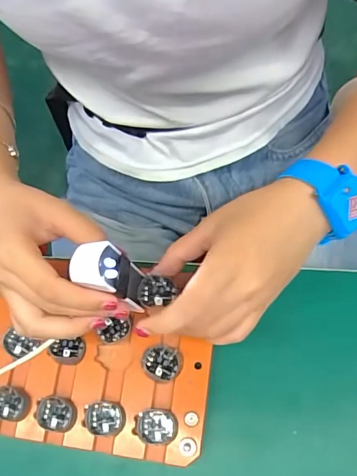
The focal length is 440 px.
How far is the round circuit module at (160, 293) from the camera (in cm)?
31.8
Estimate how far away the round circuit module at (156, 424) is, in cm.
32.6
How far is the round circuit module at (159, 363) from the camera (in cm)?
33.9
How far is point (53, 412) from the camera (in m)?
0.34
